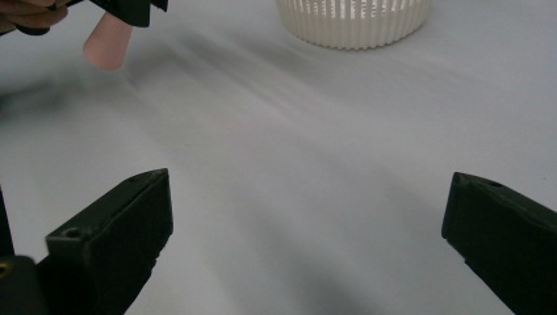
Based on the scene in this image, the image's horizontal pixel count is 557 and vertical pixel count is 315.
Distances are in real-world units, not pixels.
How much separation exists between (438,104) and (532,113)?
0.054m

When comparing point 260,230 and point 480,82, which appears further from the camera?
point 480,82

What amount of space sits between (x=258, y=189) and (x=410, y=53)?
6.70 inches

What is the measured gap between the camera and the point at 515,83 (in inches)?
7.73

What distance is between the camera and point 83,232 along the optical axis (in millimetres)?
49

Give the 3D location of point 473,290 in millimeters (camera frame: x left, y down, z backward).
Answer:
(-89, 61, -129)

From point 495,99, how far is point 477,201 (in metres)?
0.151

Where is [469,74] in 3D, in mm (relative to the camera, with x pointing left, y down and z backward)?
(-141, -61, -209)

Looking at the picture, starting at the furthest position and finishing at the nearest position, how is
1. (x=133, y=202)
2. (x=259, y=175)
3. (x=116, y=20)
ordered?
(x=116, y=20)
(x=259, y=175)
(x=133, y=202)

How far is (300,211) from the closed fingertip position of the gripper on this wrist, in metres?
0.062

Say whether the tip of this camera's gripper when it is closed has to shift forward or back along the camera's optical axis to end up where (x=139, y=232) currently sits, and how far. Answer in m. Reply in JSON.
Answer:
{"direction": "back", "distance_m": 0.051}

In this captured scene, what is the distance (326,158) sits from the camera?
0.188 meters

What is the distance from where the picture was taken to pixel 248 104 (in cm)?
23.3

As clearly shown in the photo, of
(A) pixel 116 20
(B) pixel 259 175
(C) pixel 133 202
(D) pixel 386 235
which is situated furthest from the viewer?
(A) pixel 116 20

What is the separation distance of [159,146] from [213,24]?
0.176 metres

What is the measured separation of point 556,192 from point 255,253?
162mm

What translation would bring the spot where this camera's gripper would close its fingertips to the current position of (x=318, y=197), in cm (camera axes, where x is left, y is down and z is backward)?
(-1.6, 1.8, -6.0)

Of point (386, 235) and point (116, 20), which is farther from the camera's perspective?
point (116, 20)

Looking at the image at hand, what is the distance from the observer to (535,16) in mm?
235

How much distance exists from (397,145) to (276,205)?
0.087 m

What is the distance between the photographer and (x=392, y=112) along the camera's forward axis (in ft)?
0.660

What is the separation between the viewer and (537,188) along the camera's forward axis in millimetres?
151

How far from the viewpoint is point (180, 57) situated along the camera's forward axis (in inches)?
11.66

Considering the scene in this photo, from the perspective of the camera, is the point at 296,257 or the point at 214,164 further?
the point at 214,164

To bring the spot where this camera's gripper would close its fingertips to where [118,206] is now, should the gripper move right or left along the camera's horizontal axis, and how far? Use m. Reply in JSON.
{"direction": "left", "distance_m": 0.041}

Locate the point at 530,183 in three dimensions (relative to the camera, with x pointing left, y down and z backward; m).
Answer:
(-0.136, 0.014, -0.153)

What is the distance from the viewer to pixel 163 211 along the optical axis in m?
0.071
